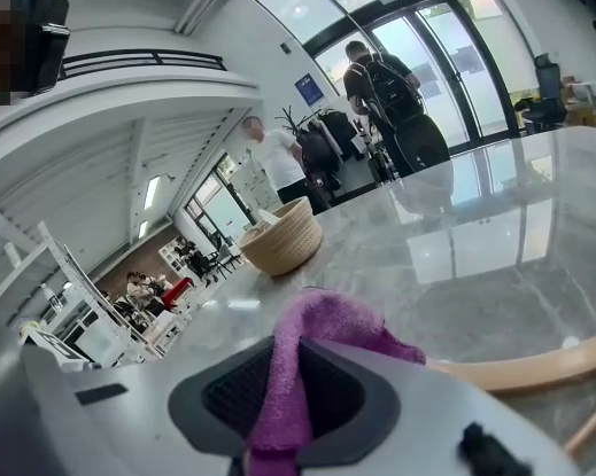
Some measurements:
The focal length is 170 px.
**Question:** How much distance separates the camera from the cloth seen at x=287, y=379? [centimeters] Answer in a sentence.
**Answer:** The depth of the cloth seen at x=287, y=379 is 8.1 cm.

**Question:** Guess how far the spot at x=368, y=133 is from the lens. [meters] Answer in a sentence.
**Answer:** The spot at x=368, y=133 sits 2.155 m from the camera.

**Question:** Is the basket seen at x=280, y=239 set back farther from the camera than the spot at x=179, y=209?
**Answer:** No

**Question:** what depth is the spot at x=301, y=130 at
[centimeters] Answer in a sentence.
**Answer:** The camera sees the spot at x=301, y=130 at a depth of 219.9 cm.

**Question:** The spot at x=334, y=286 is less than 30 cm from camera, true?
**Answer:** Yes

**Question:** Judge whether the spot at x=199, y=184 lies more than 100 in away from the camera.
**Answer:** Yes

